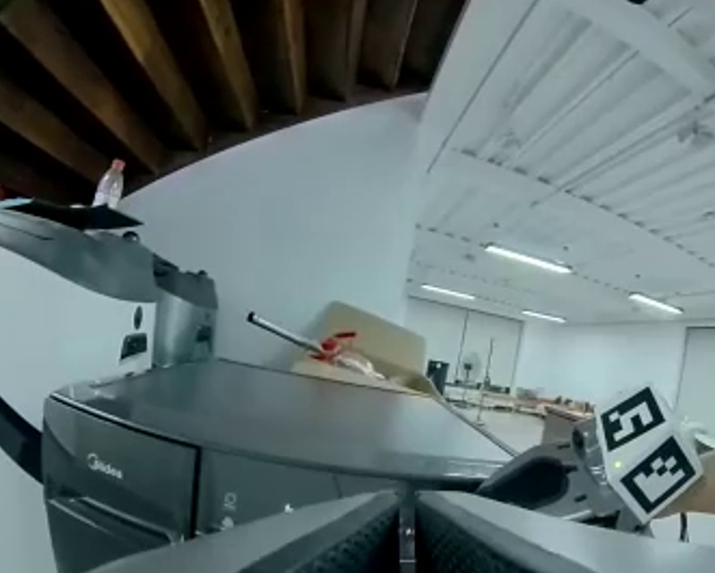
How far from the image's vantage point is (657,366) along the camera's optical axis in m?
3.68

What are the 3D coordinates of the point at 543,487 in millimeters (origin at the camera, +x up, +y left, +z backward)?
(-193, -178, -246)

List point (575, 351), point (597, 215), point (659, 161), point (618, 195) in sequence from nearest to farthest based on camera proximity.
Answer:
point (659, 161) < point (618, 195) < point (597, 215) < point (575, 351)

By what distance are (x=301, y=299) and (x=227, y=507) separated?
60.21 inches

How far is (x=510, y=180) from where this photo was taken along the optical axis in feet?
8.77

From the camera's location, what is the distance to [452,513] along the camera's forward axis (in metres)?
0.08

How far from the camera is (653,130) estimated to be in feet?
5.09

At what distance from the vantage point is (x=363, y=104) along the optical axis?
1847 mm

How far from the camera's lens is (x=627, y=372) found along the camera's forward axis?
3.91 meters

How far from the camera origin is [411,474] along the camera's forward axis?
0.28 meters

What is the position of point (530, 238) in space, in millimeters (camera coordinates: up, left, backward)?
(615, -2035, -3572)

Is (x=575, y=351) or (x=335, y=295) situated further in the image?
(x=575, y=351)

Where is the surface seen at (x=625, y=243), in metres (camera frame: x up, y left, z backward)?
(0.564, -2.856, -2.858)

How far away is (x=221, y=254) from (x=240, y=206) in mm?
275

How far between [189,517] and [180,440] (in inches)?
3.10

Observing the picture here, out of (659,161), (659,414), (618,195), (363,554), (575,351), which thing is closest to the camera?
(363,554)

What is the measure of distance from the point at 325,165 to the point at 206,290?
3.139ft

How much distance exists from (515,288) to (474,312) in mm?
689

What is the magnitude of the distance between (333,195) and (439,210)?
7.038ft

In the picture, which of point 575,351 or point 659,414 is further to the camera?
point 575,351

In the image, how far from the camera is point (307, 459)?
0.929ft

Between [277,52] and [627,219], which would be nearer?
[277,52]

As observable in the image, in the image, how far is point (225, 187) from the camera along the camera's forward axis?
175.4 centimetres
